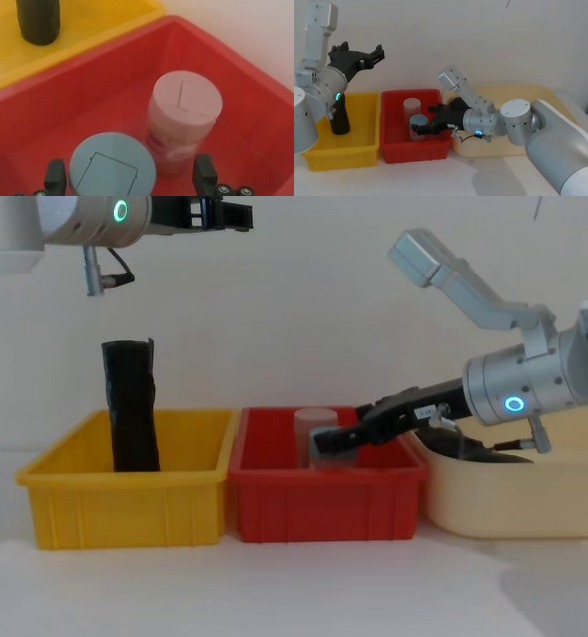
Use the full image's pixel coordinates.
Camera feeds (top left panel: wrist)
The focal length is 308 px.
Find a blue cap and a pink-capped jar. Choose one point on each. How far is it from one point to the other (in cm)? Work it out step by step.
Blue cap: at (112, 174), depth ≈ 16.7 cm
Pink-capped jar: at (184, 105), depth ≈ 20.8 cm
Offset across the image ≈ 6.0 cm
Depth offset = 20.8 − 16.7 = 4.1 cm
Distance = √(offset across the image² + depth offset²) = √(6.0² + 4.1²) = 7.3 cm
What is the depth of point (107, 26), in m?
0.371
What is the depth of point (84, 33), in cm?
36.5
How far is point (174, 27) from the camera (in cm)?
29.6
